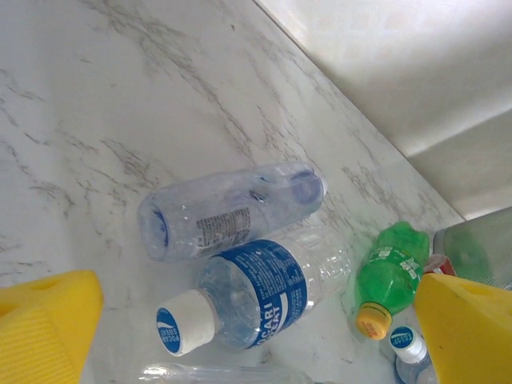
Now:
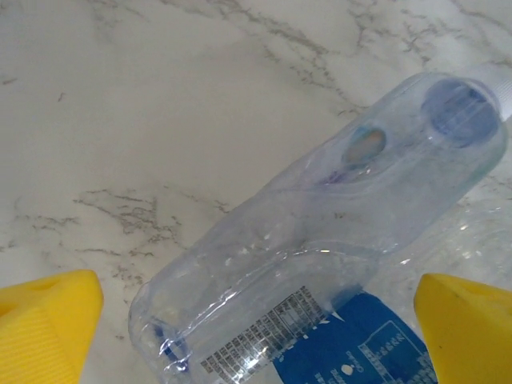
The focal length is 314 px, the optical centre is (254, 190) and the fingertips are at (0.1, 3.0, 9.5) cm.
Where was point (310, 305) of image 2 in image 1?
[247, 218]
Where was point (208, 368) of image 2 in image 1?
[199, 225]
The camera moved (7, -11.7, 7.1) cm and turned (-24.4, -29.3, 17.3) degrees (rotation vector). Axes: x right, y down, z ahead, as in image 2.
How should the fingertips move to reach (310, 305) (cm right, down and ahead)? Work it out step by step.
In image 1: (247, 218)
Lens distortion: small
Corrected for the turn = (247, 218) rotated by (24.4, 29.3, -17.3) degrees = (414, 45)
Parallax in y = 45 - 305 = -260 px
Pixels from centre = 45 - 190 = -145 px
Depth = (focal length * move down - pixels from centre * move ahead) / parallax = (314 * (-11.7) - (-145) * 7.1) / (-260) = (-3673.8 - (-1029.5)) / (-260) = -2644.3 / (-260) = 10.2 cm
Right of the camera = (x - centre x) * depth / focal length = (310 - 254) * 10.2 / 314 = 1.8 cm
Down from the camera = (y - centre y) * depth / focal length = (305 - 190) * 10.2 / 314 = 3.7 cm
From the fingertips = (right, down, depth) - fingertips = (1.8, 3.7, 10.2) - (0.1, 3.0, 9.5) = (1.7, 0.7, 0.7) cm
If I closed now, would that point be between the fingertips? maybe
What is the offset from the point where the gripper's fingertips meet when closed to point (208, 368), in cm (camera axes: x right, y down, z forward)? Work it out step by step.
In image 1: (199, 225)
Lens distortion: small
Corrected for the turn = (199, 225) rotated by (24.4, 29.3, -17.3) degrees = (358, 75)
Parallax in y = 75 - 368 = -293 px
Pixels from centre = 75 - 190 = -115 px
Depth = (focal length * move down - pixels from centre * move ahead) / parallax = (314 * (-11.7) - (-115) * 7.1) / (-293) = (-3673.8 - (-816.5)) / (-293) = -2857.3 / (-293) = 9.8 cm
Right of the camera = (x - centre x) * depth / focal length = (208 - 254) * 9.8 / 314 = -1.4 cm
Down from the camera = (y - centre y) * depth / focal length = (368 - 190) * 9.8 / 314 = 5.6 cm
From the fingertips = (right, down, depth) - fingertips = (-1.4, 5.6, 9.8) - (0.1, 3.0, 9.5) = (-1.5, 2.6, 0.3) cm
If I closed now, would that point be between the fingertips? no
